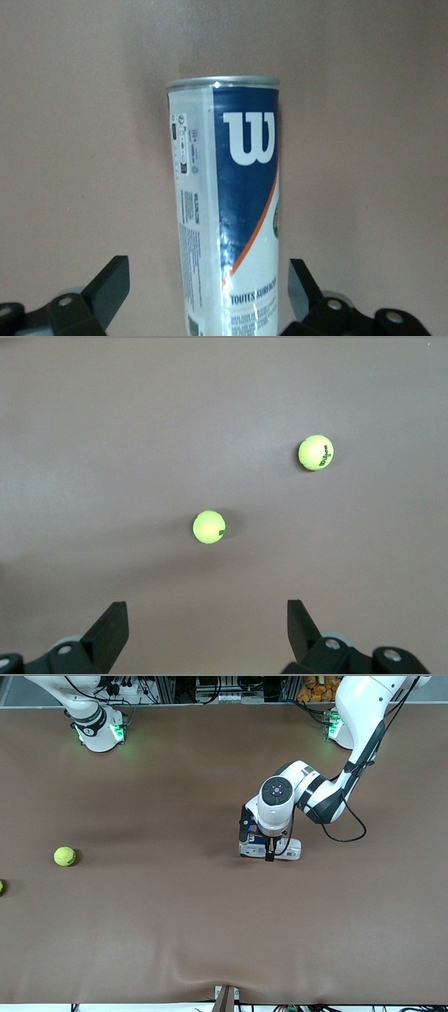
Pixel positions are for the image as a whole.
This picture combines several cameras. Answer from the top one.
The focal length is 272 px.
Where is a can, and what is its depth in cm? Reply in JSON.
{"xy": [228, 202], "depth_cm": 16.2}
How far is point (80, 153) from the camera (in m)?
0.232
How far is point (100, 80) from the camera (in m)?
0.219
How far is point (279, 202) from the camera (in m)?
0.240
